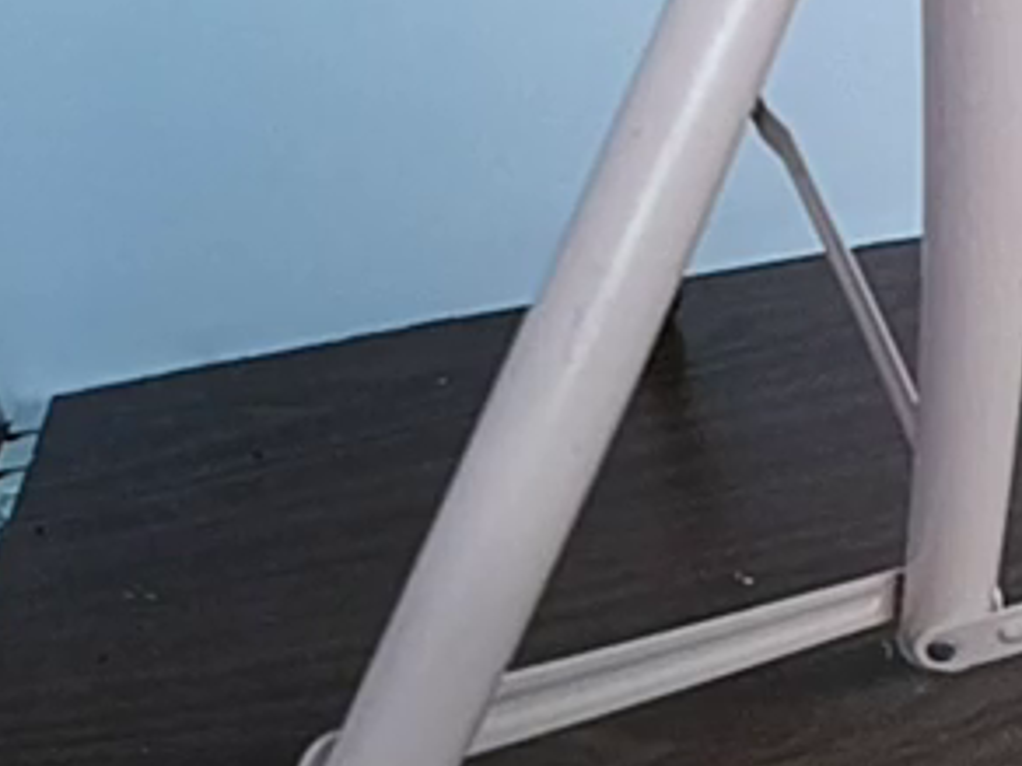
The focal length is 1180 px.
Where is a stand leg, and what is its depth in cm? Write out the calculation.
Position in the image: (582, 341)
Endpoints: (496, 392), (608, 441)
Apparent size = sqrt((608 - 496)^2 + (441 - 392)^2) = 122 px
True size ≈ 1.2 cm
Distance = focal length * true size / apparent size = 1180 * 1.2 / 122 = 11.6 cm
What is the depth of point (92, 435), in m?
0.438
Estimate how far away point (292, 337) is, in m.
0.494
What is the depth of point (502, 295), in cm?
49.0
